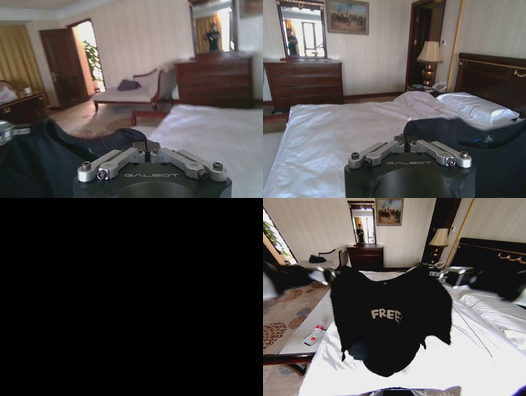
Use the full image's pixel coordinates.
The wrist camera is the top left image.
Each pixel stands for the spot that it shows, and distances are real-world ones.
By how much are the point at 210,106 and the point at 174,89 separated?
82.6 cm

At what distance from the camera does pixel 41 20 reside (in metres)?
4.619

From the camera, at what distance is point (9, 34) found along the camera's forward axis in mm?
4779

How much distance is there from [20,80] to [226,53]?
4.720 metres

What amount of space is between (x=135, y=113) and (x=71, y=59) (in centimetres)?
357.6

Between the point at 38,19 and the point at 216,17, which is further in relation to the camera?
the point at 38,19

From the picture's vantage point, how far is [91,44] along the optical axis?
5.039m

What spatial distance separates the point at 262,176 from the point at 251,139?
0.344 meters

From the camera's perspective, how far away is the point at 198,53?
3409 millimetres

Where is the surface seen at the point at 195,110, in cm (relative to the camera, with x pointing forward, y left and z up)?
(171.9, -55.9, -10.2)

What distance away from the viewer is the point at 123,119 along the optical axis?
3609mm

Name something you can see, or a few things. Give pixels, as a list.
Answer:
- shirt (41,175)

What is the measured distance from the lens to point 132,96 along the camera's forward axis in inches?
143.87

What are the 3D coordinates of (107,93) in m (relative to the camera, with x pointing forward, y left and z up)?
(4.217, 0.506, 0.126)

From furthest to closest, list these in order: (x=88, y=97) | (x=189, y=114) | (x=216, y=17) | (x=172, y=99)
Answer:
(x=88, y=97) → (x=172, y=99) → (x=216, y=17) → (x=189, y=114)

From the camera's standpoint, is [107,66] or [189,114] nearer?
[189,114]

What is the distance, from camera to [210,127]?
1374mm

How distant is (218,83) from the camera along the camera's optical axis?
295.7 cm
